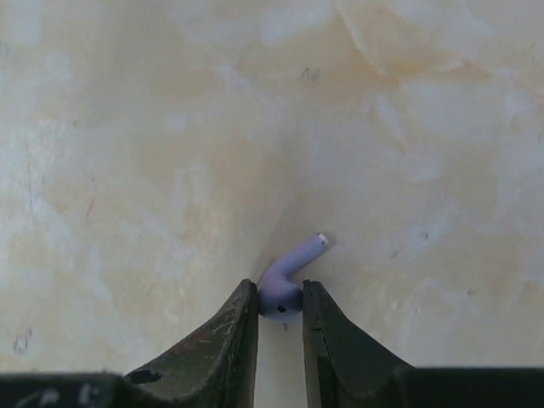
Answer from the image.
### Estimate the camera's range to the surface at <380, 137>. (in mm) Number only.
150

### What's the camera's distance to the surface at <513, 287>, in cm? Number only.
15.0

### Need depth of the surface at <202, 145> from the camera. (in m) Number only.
0.152

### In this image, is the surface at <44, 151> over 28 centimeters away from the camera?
no

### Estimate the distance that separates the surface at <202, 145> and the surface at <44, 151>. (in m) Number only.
0.053

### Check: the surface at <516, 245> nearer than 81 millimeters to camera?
no

